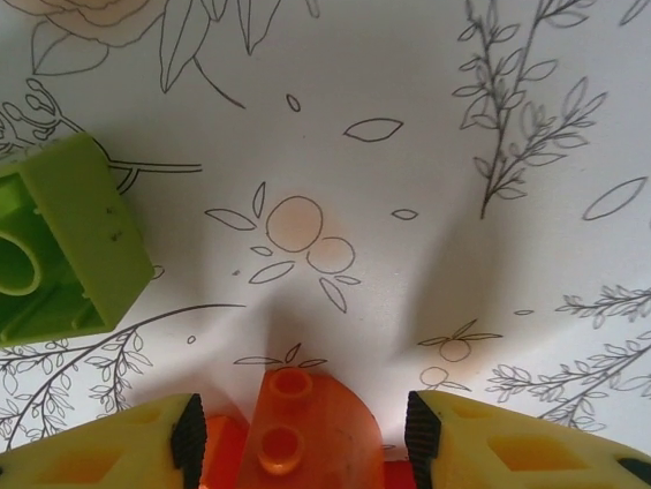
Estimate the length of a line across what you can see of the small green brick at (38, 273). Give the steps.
Actual size ≈ 3.1 cm
Edge pixels: (0, 166), (62, 338)
Size in the image = √((62 - 0)² + (338 - 166)²) = 183 px
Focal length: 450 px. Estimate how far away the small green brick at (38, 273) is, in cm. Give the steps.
Distance = focal length · actual size / size in the image = 450 · 3.1 / 183 = 7.6 cm
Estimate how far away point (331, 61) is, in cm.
7.5
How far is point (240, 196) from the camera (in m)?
0.089
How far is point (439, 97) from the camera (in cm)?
7.6
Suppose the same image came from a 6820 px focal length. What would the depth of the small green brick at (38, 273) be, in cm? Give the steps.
Distance = focal length · actual size / size in the image = 6820 · 3.1 / 183 = 115.5 cm
